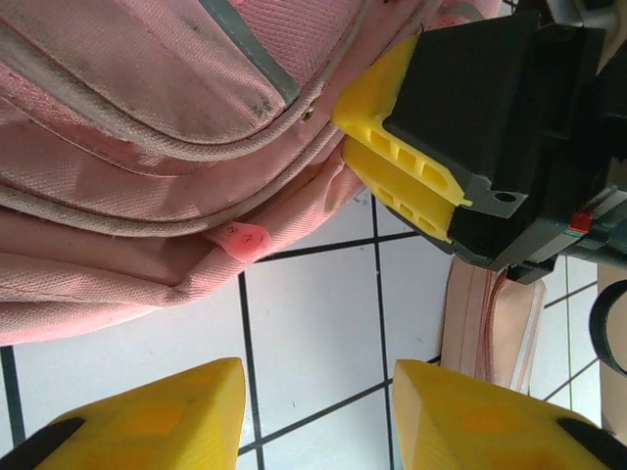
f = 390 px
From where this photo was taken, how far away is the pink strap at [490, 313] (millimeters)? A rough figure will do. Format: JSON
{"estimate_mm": 292}
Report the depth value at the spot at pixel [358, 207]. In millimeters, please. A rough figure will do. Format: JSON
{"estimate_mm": 250}
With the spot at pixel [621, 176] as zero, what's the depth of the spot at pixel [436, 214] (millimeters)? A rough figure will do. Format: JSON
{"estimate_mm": 71}
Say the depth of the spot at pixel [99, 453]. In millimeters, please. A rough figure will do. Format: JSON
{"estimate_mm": 58}
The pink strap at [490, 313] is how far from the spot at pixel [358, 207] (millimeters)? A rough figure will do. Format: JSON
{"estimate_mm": 137}
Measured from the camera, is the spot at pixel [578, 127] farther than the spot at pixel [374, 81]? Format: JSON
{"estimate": false}
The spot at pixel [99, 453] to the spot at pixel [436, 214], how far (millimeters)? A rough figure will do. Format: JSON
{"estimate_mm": 147}
